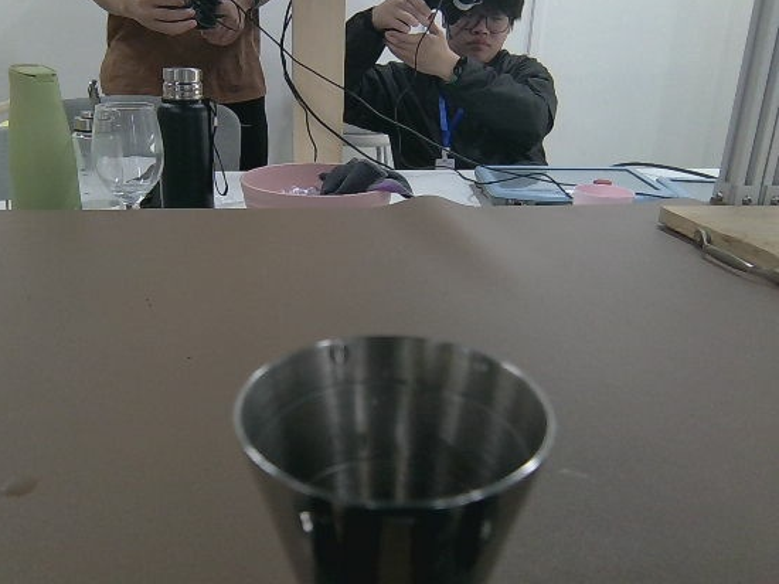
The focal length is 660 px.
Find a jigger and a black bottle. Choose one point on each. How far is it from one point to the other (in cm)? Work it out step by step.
Jigger: pixel (397, 450), depth ≈ 14.1 cm
Black bottle: pixel (186, 119), depth ≈ 83.7 cm
Gap in the image plane ≈ 28.2 cm
Depth gap = 83.7 - 14.1 = 69.6 cm
Total distance = √(gap in the image plane² + depth gap²) = √(28.2² + 69.6²) = 75.1 cm
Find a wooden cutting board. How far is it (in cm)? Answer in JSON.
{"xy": [742, 230], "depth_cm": 56.0}
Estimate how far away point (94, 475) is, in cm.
26.9
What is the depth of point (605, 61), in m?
2.681
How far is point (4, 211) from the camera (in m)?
0.636
